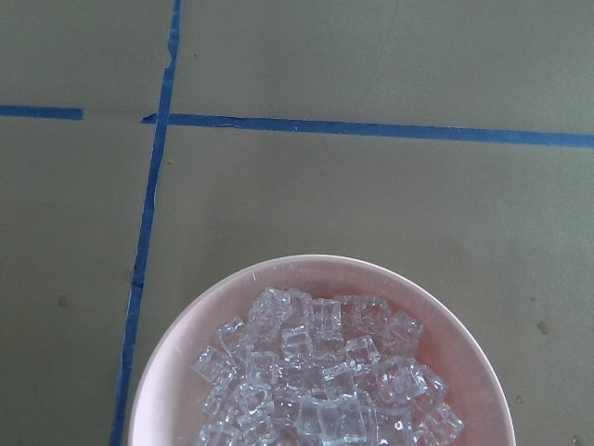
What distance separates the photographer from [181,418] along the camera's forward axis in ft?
0.923

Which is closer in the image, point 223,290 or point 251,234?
point 223,290

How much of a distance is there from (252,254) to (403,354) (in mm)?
136

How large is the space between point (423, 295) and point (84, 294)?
272 mm

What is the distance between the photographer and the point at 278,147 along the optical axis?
1.153ft

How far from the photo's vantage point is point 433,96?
34.4 cm

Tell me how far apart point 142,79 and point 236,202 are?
0.138 m

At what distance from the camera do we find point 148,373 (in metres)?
0.238

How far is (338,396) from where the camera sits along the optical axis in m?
0.273

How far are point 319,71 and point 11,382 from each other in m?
0.359

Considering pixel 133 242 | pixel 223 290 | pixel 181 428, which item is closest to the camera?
pixel 223 290

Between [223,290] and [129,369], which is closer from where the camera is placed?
[223,290]

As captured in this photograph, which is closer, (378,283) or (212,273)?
(378,283)

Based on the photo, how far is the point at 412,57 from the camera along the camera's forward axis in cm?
35.0

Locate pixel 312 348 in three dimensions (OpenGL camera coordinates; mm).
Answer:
(9, -85, -286)

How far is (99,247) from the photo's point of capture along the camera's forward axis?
35.5 centimetres

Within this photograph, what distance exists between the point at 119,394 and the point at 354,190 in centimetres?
24.5

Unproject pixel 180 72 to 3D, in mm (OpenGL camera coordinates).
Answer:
(-101, 128, -369)

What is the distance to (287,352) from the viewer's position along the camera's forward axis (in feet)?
0.942

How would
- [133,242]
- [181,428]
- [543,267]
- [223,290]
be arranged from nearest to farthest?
1. [223,290]
2. [181,428]
3. [543,267]
4. [133,242]

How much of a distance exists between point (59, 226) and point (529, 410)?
15.48 inches

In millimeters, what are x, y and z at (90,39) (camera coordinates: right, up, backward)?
(-185, 163, -382)

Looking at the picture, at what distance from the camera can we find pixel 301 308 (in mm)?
285
